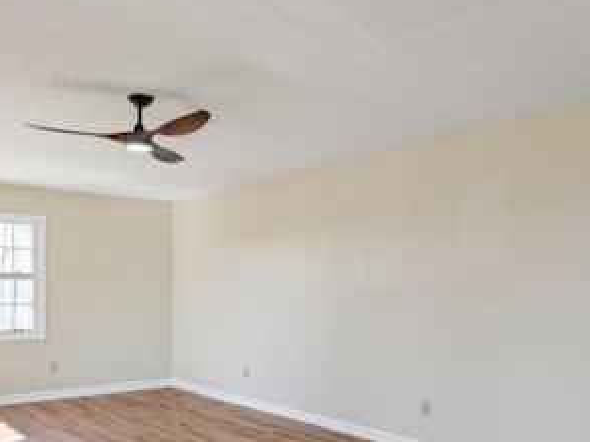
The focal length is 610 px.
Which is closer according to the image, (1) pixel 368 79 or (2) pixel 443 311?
(1) pixel 368 79

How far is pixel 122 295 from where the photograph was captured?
735cm

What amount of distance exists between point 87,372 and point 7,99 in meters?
4.17

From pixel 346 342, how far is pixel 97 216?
3.60 m

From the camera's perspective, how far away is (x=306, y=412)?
562 centimetres

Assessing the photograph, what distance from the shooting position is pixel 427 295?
468 centimetres

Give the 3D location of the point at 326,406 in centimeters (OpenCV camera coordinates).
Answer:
(28, 172, 543)

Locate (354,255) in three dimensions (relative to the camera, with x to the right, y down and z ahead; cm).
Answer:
(51, 32, 531)

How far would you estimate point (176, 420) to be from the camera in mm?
5579

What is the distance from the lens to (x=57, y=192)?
694cm

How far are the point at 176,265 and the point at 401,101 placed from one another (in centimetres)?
462

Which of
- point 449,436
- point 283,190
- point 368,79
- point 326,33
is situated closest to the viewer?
point 326,33

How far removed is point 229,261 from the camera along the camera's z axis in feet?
22.4

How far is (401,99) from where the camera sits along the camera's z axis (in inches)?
151

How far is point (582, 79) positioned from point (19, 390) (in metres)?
6.08

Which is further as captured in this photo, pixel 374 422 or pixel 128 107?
pixel 374 422

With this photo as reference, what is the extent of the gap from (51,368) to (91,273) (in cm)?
120

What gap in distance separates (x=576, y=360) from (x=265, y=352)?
10.6 feet

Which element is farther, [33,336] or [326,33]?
[33,336]

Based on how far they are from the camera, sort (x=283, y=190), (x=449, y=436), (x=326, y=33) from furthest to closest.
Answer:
(x=283, y=190) → (x=449, y=436) → (x=326, y=33)

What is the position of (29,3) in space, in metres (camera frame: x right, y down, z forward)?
(-1.09, -0.88, 2.56)

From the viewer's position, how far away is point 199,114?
3369mm

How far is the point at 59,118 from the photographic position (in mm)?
4100
